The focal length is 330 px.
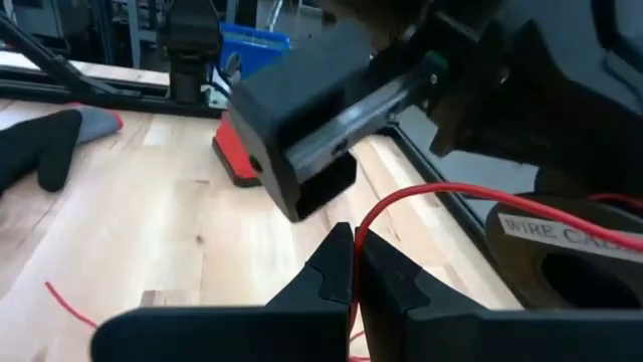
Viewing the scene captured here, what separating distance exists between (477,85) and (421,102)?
19 millimetres

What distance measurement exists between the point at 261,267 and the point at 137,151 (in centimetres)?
24.1

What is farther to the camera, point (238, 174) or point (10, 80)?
point (10, 80)

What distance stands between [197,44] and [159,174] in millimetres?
194

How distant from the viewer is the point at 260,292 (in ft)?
0.93

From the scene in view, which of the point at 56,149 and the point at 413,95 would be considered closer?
the point at 413,95

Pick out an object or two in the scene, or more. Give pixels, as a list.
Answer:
- cord [423,188]

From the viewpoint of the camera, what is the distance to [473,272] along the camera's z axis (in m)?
0.36

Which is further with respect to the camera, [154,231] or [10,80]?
[10,80]

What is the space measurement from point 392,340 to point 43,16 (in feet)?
8.73

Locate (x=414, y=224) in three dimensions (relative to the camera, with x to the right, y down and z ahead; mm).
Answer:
(115, 53, 409)

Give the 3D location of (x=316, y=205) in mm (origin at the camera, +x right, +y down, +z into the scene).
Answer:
(-2, 8, 110)

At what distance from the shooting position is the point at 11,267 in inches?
9.91

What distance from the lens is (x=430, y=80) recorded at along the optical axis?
9.6cm

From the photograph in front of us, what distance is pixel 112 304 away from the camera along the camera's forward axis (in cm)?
24.5

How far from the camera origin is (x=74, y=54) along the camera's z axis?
6.724 feet

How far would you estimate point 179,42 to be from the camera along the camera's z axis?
43.8cm

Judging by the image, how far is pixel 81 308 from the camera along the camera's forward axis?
238mm
